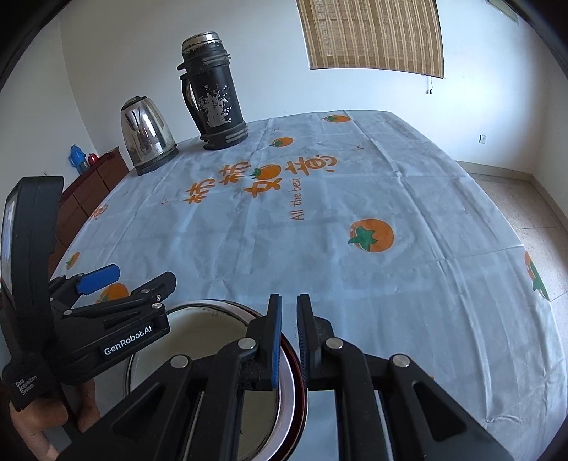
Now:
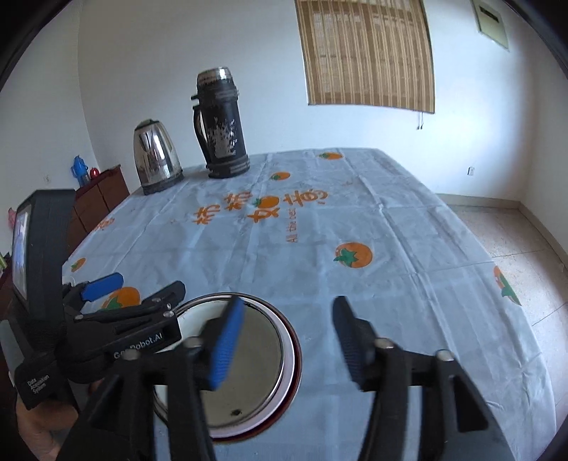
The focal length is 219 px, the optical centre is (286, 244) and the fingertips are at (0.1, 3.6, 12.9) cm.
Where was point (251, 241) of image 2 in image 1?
[248, 220]
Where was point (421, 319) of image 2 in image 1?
[451, 318]
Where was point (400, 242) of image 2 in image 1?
[424, 218]
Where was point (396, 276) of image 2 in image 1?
[422, 263]
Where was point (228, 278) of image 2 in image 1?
[223, 268]
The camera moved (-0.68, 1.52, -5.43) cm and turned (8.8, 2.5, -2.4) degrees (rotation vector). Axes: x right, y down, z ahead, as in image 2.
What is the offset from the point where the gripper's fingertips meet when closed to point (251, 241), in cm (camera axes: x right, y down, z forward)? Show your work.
In image 1: (248, 220)
Lens distortion: small
With the camera's turn undone = (248, 220) rotated by (-8.8, -2.5, 2.4) degrees = (239, 252)
Shift in x = 239 − 251 = -12 px
Pixels from centre = 239 − 286 = -47 px
Depth = (focal length × move right − pixels from centre × move ahead) ÷ shift = (219 × (-0.68) − (-47) × (-5.43)) ÷ (-12) = (-148.92 − 255.21) ÷ (-12) = -404.13 ÷ (-12) = 33.7 cm
Right of the camera = (x − centre x) × depth ÷ focal length = (251 − 286) × 33.7 ÷ 219 = -5.4 cm
Down from the camera = (y − centre y) × depth ÷ focal length = (241 − 244) × 33.7 ÷ 219 = -0.5 cm
Offset = (right, down, depth) − fingertips = (-5.4, -0.5, 33.7) − (0.1, 3.6, 12.9) = (-5.5, -4.1, 20.8) cm
Between the fingers? no
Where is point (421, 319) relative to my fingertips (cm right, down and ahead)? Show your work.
In image 1: (451, 318)
Lens distortion: too large to triangulate
Depth ≈ 19.9 cm
Right of the camera ≈ 15.1 cm
Down from the camera ≈ 8.4 cm
Offset = (right, down, depth) − fingertips = (15.1, 8.4, 19.9) − (0.1, 3.6, 12.9) = (15.0, 4.8, 7.0) cm
Between the fingers? no
